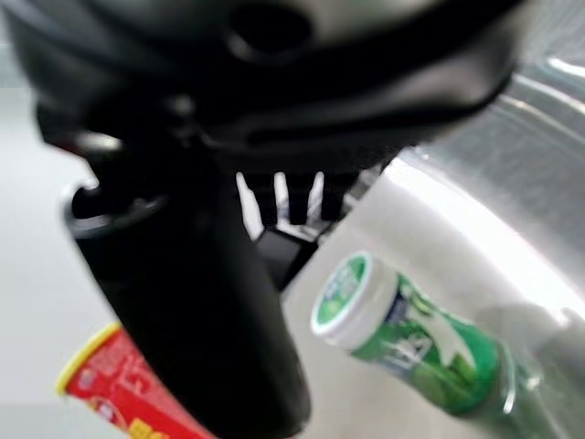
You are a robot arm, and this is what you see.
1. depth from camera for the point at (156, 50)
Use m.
~0.045 m
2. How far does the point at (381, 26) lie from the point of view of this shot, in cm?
~4.4 cm
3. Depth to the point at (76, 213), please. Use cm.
~6.6 cm
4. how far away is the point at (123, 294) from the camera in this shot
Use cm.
~6.2 cm
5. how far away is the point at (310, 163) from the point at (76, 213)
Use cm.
~5.8 cm
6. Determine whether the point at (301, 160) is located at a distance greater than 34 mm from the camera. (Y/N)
Y
